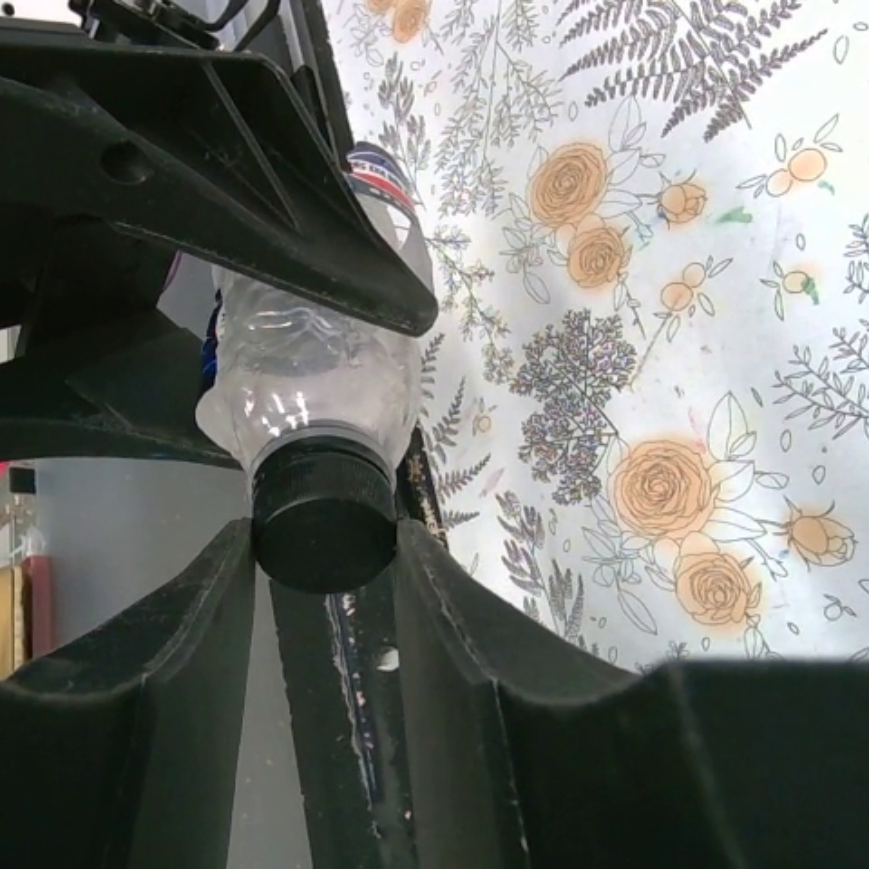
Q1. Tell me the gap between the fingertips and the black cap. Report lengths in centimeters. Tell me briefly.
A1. 1.6 cm.

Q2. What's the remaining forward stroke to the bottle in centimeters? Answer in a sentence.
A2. I'd say 2.7 cm.

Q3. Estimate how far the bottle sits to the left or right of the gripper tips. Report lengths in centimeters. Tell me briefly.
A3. Something like 0.4 cm left.

